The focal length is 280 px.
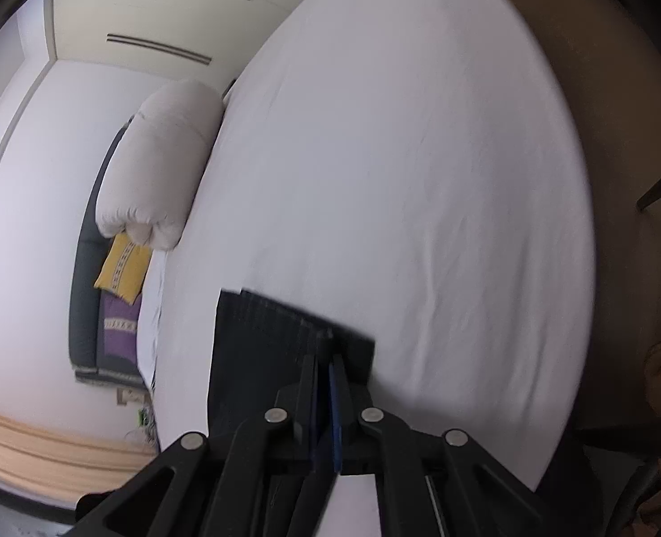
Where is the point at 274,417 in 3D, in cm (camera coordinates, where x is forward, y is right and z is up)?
(7.5, -1.7, -4.6)

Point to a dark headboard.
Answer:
(85, 292)

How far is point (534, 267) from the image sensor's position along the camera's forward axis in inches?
3.53

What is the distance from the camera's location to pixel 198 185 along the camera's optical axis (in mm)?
834

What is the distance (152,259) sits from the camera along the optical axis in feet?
4.605

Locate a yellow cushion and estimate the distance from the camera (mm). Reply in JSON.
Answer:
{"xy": [123, 265], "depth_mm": 1346}

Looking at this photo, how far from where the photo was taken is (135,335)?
52.16 inches

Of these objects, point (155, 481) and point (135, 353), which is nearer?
point (155, 481)

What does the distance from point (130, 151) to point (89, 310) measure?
4.192ft

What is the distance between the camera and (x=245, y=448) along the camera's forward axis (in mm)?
60

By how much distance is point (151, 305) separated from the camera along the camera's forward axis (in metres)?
1.300

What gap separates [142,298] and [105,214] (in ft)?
2.672

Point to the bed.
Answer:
[410, 180]

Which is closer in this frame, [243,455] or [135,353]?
[243,455]

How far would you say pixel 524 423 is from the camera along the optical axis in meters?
0.075

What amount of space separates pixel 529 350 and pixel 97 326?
207.1cm

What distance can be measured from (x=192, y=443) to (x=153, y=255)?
1.690 m

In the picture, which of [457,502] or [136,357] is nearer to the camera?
[457,502]

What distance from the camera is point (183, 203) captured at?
79.6 cm

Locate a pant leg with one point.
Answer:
[266,337]

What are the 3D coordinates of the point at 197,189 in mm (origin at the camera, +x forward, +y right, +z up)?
(833, -450, 275)

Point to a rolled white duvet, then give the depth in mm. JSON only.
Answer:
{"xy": [163, 167], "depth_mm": 728}
